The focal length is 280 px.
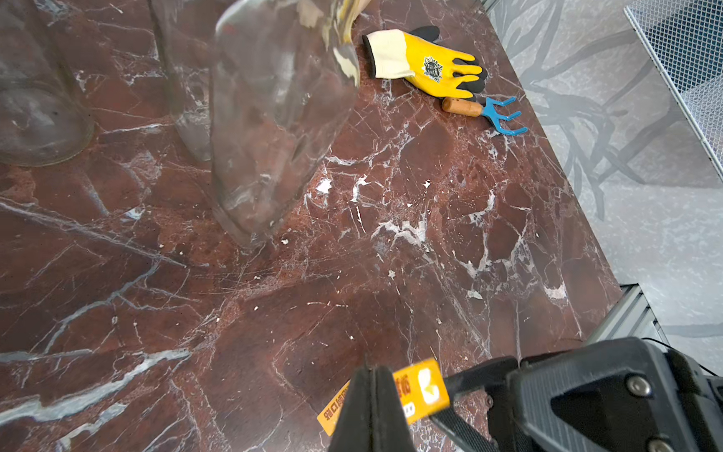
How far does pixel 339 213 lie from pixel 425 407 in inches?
8.76

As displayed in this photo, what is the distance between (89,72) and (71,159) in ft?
0.267

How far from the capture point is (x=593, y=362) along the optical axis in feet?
0.377

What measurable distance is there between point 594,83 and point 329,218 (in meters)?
0.663

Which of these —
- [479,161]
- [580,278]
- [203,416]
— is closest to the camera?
[203,416]

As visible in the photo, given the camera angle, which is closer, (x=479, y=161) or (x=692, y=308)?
(x=479, y=161)

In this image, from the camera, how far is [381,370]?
91 millimetres

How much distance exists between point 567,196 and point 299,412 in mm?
629

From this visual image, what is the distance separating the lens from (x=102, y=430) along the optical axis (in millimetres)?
198

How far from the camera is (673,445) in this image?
0.106 m

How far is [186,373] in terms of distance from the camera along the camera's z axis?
22.6 centimetres

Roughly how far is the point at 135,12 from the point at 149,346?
0.305m

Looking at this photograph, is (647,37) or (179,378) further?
(647,37)

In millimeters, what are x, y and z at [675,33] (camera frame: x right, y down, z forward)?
(482, -276, 407)

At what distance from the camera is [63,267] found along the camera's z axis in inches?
8.41

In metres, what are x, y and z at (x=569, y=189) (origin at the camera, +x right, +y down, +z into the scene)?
(0.456, -0.076, 0.595)

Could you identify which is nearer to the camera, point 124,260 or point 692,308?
point 124,260

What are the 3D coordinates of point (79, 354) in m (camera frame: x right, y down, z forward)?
(-0.195, 0.084, 0.204)

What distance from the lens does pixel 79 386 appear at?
0.200 m

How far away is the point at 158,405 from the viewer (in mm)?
214

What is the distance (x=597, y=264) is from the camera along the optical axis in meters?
0.550

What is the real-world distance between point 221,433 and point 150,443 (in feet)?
0.147

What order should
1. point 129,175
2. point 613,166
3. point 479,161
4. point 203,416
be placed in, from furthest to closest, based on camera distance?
point 613,166, point 479,161, point 129,175, point 203,416
